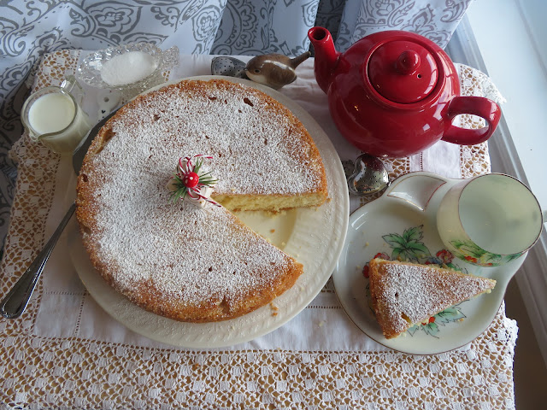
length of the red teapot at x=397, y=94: 18.0 centimeters
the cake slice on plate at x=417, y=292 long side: 12.0 centimeters
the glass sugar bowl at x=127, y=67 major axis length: 11.4 centimeters
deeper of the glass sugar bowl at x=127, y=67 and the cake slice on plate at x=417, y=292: The glass sugar bowl
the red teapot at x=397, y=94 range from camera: 44.5 centimeters
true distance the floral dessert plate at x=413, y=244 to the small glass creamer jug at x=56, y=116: 40.0 centimeters
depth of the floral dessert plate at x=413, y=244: 51.1 centimeters
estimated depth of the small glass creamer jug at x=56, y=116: 51.8 centimeters
